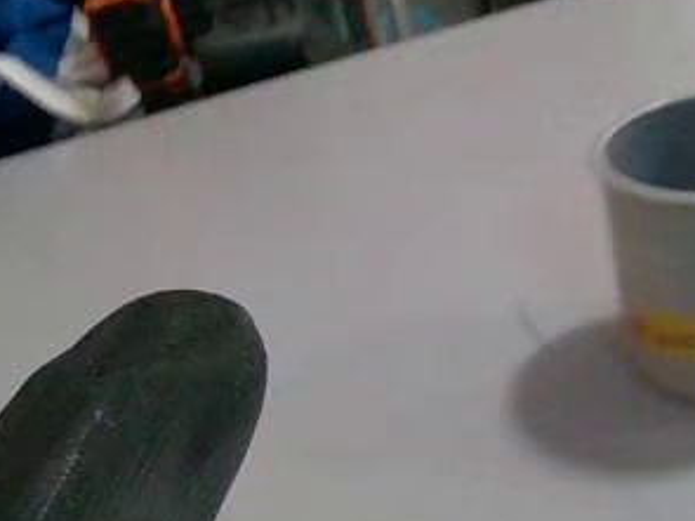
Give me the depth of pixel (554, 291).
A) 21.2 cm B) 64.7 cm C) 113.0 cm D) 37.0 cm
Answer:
D) 37.0 cm
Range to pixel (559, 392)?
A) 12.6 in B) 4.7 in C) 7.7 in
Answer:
A) 12.6 in
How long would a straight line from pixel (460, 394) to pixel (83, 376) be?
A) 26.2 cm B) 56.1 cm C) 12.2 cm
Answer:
A) 26.2 cm
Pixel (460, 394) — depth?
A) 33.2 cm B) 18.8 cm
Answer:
A) 33.2 cm
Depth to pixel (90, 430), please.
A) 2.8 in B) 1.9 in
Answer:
A) 2.8 in
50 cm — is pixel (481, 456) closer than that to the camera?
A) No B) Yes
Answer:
B) Yes
